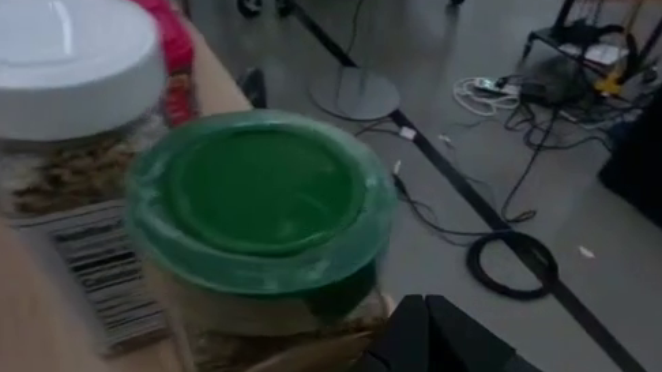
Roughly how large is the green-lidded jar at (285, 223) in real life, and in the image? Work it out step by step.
Physical size ≈ 4.8 cm
Edge pixels: (125, 223), (390, 223)
Size in the image = 390 − 125 = 265 px
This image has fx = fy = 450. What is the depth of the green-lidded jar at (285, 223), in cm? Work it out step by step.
Depth = focal length × physical size ÷ size in the image = 450 × 4.8 ÷ 265 = 8.2 cm
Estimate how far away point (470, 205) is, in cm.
162.6
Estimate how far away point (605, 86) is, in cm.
198.9
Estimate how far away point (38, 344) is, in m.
0.152
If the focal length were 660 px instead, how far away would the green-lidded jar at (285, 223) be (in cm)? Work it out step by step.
Depth = focal length × physical size ÷ size in the image = 660 × 4.8 ÷ 265 = 12.0 cm
